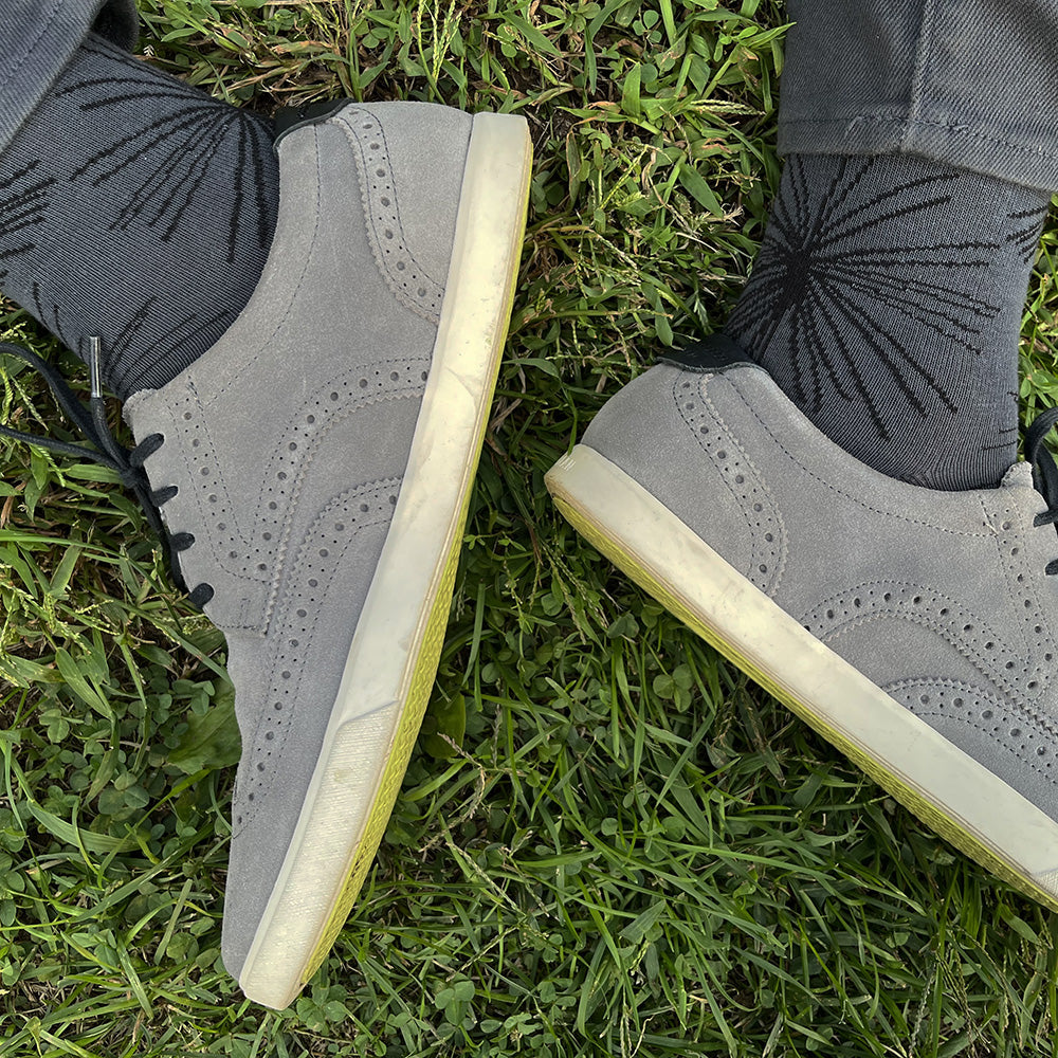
Is the breadth of the dark grey sock seen at (896, 310) smaller than 21 centimeters? Yes or no?
Yes
Would you mind estimating how wide the grey suede sneaker seen at (341, 490) is in centimetres?
10.3
Estimate, in the real 3D scene, the distance from the grey suede sneaker seen at (341, 490) to the dark grey sock seen at (896, 310). Measure in centimetres.
18.7
From the image, estimate how long the grey suede sneaker seen at (341, 490) really is. Measure in centimetres.
28.4
